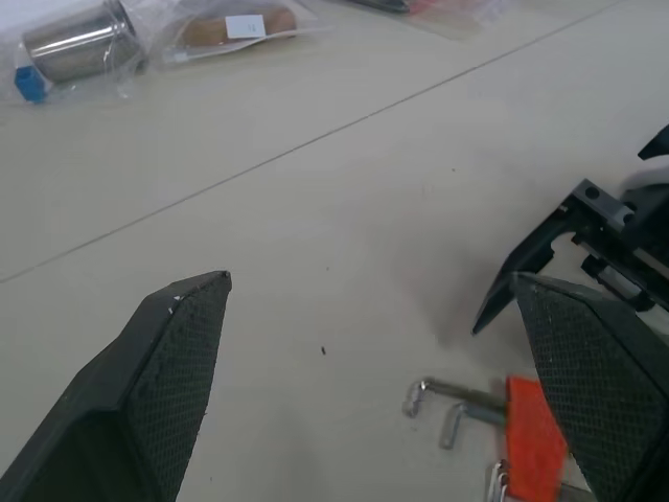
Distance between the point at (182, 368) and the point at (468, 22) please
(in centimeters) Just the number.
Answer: 51.5
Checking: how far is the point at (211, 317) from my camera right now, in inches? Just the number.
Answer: 3.5
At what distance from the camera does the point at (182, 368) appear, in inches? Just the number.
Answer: 2.8
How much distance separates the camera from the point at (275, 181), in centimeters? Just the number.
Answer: 28.6
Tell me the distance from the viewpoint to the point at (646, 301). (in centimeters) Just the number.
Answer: 19.2
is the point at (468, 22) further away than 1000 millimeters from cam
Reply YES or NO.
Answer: NO
